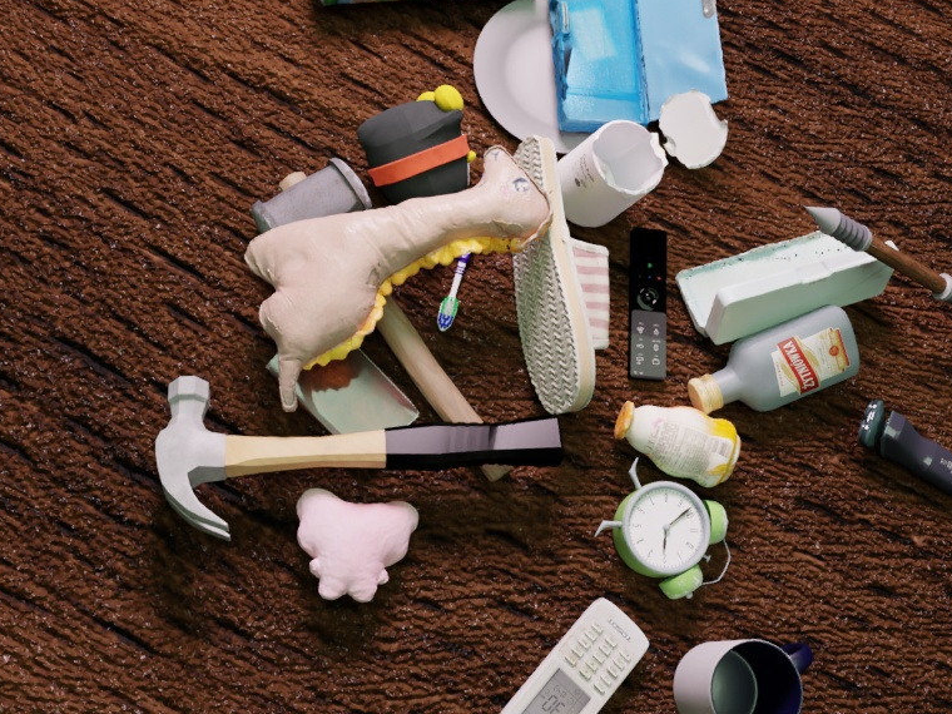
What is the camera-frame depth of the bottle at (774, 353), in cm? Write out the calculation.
Opposite edges: (690, 399), (854, 336)
True span parallel to the image plane ≈ 16.4 cm
Span in pixels = √((854 - 690)² + (399 - 336)²) = 176 px
Focal length ≈ 1150 px
Distance from the camera = focal length × true span / span in pixels = 1150 × 16.4 / 176 = 107.2 cm
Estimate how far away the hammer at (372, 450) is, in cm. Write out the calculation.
Opposite edges: (168, 419), (558, 463)
True span parallel to the image plane ≈ 32.4 cm
Span in pixels = √((558 - 168)² + (463 - 419)²) = 392 px
Distance from the camera = focal length × true span / span in pixels = 1150 × 32.4 / 392 = 95.1 cm
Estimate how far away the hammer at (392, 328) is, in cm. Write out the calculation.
Opposite edges: (292, 173), (502, 478)
True span parallel to the image plane ≈ 32.8 cm
Span in pixels = √((502 - 292)² + (478 - 173)²) = 370 px
Distance from the camera = focal length × true span / span in pixels = 1150 × 32.8 / 370 = 101.9 cm
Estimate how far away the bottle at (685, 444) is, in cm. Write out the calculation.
Opposite edges: (617, 418), (736, 462)
True span parallel to the image plane ≈ 11.4 cm
Span in pixels = √((736 - 617)² + (462 - 418)²) = 127 px
Distance from the camera = focal length × true span / span in pixels = 1150 × 11.4 / 127 = 103.2 cm
